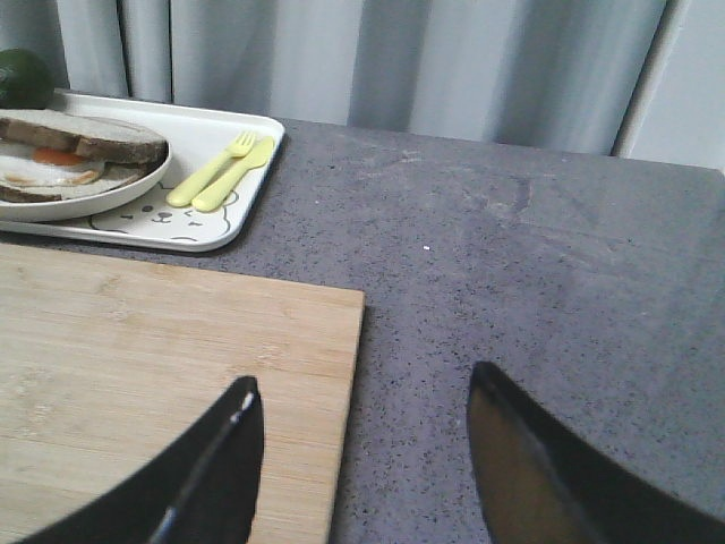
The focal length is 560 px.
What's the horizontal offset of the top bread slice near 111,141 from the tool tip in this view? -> Estimate: 0.209 m to the left.
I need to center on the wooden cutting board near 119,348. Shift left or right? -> Left, no doubt.
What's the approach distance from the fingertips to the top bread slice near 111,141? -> 0.367 m from the fingertips.
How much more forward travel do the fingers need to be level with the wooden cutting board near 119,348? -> Estimated 0.198 m.
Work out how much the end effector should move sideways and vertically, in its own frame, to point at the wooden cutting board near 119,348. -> You'd move 0.148 m to the left and 0.098 m down.
